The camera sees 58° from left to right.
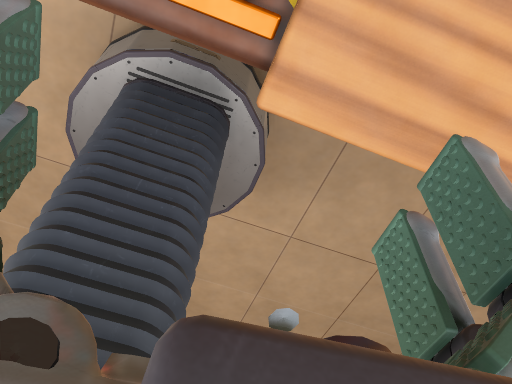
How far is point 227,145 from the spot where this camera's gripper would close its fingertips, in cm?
121.0

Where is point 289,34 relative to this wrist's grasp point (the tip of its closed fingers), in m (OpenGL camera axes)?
(0.036, 0.131, -0.285)

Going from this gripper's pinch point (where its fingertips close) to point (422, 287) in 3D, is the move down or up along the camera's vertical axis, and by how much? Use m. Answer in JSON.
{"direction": "down", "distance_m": 0.039}

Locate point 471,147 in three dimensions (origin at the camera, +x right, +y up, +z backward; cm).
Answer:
(5.9, 1.2, -12.5)

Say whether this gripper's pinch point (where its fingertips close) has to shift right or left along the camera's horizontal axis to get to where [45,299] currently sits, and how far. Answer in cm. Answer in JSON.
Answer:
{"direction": "left", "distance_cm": 1.9}

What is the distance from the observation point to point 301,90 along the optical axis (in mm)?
454

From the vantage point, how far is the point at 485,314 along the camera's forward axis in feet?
6.964

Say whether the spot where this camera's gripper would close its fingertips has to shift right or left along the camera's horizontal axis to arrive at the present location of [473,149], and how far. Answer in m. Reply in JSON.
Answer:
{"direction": "right", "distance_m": 0.064}

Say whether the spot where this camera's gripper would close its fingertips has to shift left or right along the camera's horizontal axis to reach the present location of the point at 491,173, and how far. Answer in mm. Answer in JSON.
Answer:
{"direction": "right", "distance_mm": 65}

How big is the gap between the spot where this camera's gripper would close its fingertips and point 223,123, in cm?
112.7

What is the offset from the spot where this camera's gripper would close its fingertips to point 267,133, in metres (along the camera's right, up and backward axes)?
(0.042, 0.176, -1.353)

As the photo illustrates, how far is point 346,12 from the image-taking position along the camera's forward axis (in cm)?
40.1

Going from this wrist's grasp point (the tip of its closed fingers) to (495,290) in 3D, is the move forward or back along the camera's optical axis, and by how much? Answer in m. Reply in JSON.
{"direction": "back", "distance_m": 0.031}

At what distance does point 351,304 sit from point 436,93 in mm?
1842

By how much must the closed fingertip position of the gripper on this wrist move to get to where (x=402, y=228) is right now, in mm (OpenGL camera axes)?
(51, -24, -10)

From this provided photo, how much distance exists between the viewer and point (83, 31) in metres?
1.422

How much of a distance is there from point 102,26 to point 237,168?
23.68 inches

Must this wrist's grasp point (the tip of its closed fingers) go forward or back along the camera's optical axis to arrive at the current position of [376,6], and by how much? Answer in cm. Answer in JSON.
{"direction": "forward", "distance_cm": 26.0}

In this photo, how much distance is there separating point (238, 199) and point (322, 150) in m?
0.376

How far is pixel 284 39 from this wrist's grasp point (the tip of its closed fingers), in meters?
0.319
